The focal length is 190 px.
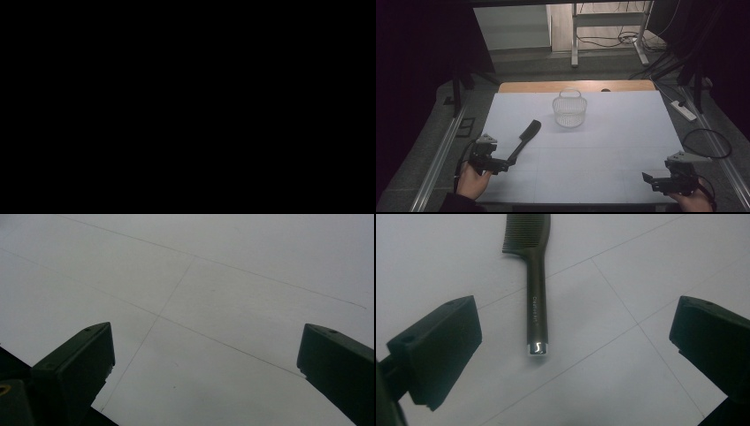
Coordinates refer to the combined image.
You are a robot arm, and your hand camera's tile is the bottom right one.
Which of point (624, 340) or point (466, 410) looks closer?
point (466, 410)

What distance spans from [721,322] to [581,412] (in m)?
0.136

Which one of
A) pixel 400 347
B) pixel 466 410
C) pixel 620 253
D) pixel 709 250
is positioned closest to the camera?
pixel 400 347

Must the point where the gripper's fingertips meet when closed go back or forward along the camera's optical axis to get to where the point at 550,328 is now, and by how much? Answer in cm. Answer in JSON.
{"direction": "forward", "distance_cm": 8.2}

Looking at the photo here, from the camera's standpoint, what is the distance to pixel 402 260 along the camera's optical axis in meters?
0.192

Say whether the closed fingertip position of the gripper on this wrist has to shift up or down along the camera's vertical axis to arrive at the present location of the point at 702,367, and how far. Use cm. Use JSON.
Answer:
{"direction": "down", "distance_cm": 2.3}

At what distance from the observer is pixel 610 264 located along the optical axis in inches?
8.83

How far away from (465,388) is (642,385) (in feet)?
0.531

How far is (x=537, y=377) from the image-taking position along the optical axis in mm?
174

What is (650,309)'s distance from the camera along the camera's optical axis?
0.212 m

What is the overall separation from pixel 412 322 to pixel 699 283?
1.032 ft

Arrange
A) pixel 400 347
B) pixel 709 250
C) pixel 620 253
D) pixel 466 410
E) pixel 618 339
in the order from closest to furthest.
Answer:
pixel 400 347, pixel 466 410, pixel 618 339, pixel 620 253, pixel 709 250

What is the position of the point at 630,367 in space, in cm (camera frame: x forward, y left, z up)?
(18.8, -6.6, -4.6)

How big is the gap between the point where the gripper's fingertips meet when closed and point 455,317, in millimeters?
58

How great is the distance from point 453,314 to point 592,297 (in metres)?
0.156

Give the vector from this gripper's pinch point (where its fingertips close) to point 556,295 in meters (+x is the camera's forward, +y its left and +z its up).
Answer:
(0.094, 0.012, 0.021)

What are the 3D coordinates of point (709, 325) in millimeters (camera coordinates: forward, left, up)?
(71, -55, -2)

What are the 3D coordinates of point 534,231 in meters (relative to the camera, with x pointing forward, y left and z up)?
(0.214, 0.031, 0.099)

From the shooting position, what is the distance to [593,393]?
175 millimetres

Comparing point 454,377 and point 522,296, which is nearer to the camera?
point 454,377

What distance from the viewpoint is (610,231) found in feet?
0.789

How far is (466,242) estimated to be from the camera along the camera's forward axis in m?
0.208

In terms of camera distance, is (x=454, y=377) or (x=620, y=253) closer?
(x=454, y=377)

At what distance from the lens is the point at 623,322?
0.203 m

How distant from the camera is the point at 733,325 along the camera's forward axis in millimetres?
63

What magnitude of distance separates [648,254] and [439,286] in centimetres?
23.7

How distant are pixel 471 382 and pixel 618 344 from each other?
5.59 inches
